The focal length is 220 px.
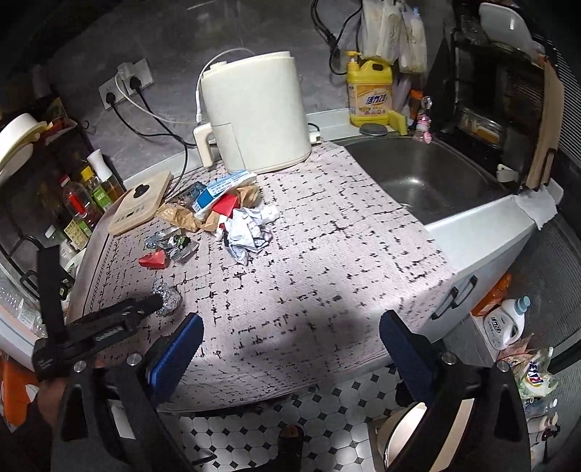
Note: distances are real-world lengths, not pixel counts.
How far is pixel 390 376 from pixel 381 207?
96.2cm

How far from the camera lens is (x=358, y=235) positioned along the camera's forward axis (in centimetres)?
30.8

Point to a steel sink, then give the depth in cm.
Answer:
(424, 178), 56.1 cm

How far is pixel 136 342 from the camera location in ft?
0.809

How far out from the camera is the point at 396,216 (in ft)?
1.032

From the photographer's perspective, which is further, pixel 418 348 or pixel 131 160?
pixel 131 160

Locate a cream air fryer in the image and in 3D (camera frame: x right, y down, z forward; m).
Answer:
[256,112], at (-0.063, -0.252, 0.354)

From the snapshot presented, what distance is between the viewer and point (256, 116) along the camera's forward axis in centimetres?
36.1

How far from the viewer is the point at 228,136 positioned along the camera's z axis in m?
0.392

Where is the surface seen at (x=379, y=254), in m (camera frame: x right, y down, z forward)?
(0.116, 0.008, 0.278)

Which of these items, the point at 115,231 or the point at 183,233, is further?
the point at 115,231

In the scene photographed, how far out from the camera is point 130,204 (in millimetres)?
482

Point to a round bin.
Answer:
(399, 432)

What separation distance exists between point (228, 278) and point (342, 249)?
0.160 metres

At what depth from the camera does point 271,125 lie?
1.247 feet

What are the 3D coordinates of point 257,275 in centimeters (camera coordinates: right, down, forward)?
(-4.4, 3.6, 29.4)

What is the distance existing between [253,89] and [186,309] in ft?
1.235

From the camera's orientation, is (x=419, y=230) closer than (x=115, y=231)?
Yes

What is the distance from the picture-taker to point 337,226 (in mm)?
327

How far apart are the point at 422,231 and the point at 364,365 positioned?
1.081ft
